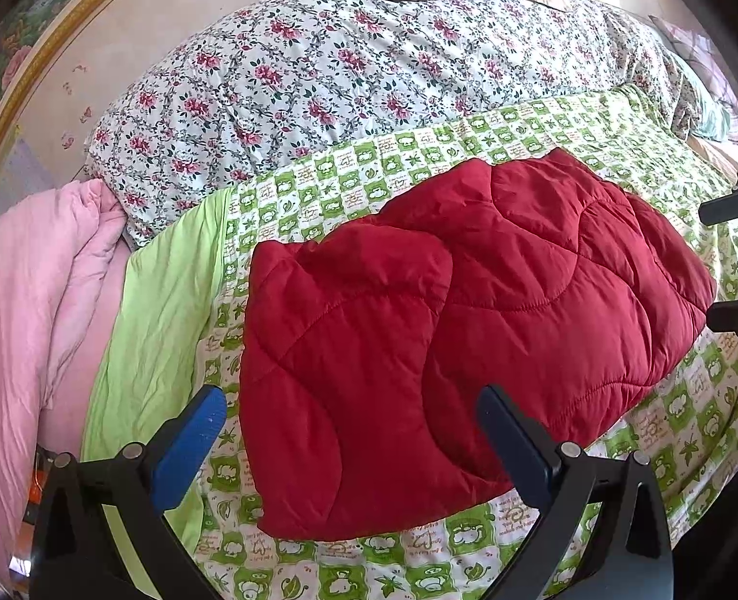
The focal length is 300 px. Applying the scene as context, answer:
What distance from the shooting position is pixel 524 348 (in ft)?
0.579

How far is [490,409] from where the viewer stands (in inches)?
3.82

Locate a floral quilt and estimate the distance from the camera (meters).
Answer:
[342,80], 0.423 meters

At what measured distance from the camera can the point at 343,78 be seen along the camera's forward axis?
0.420 meters

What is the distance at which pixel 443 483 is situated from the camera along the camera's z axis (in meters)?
0.160

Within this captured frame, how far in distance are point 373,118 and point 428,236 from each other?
0.370 meters

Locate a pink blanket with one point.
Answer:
(38, 298)

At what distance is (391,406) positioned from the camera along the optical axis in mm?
187

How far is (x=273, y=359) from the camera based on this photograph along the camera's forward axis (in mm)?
235

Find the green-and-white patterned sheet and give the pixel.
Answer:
[366,564]

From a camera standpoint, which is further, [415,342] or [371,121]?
[371,121]

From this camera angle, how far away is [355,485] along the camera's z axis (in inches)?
6.66

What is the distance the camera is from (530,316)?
18.5cm

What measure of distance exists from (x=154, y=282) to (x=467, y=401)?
612 mm

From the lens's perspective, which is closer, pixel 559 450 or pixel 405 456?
pixel 559 450

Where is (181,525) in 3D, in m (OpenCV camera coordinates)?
(-0.211, 0.262, 0.216)

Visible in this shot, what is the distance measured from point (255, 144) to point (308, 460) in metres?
0.531

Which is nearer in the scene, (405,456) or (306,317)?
(405,456)

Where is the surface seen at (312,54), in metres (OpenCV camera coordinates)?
(-0.089, -0.418, 0.373)

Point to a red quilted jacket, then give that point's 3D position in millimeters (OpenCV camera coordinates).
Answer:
(463, 312), at (67, 9, 204)

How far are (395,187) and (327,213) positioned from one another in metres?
0.121
